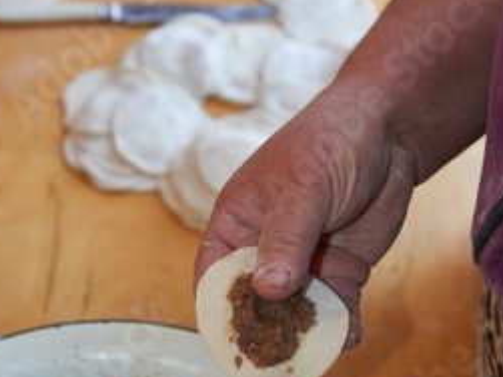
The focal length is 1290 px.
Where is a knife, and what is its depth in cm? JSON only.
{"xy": [119, 13], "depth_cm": 93.1}
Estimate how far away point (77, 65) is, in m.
0.913
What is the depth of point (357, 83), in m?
0.648
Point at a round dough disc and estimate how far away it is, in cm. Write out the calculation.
Pixel: (309, 341)
Opposite edges: (197, 297), (337, 355)
Apparent span = √((337 − 197)² + (355 − 297)²) = 152 px
Actual span ≈ 7.4 cm
Distance from the camera = focal length × actual span / apparent span = 1290 × 7.4 / 152 = 62.8 cm
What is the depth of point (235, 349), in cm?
61.8
